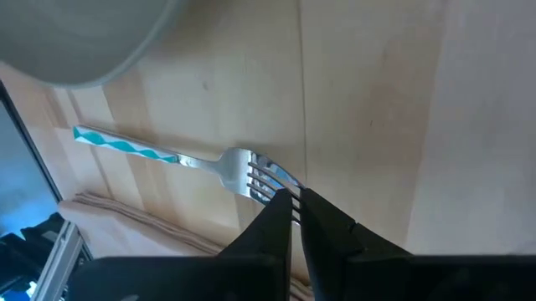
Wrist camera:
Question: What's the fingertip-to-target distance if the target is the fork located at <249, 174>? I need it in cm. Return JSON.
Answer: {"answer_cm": 3.3}

